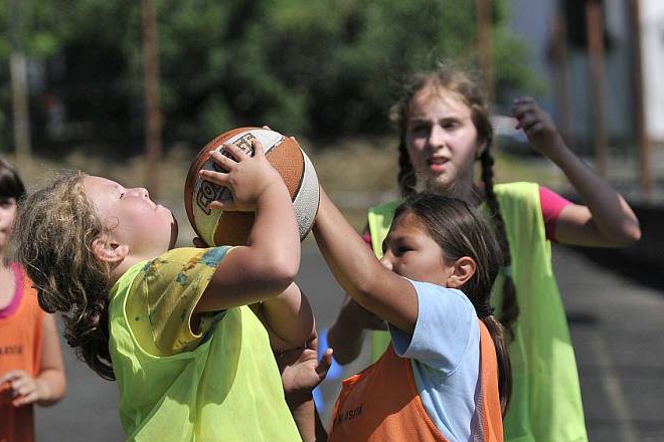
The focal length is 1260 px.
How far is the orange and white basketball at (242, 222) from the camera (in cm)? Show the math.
Edge pixels: (183, 186), (319, 186)
Real size ≈ 30.1 cm
Apparent size = 319 − 183 = 136 px
Depth = focal length × real size / apparent size = 1260 × 30.1 / 136 = 278.9 cm
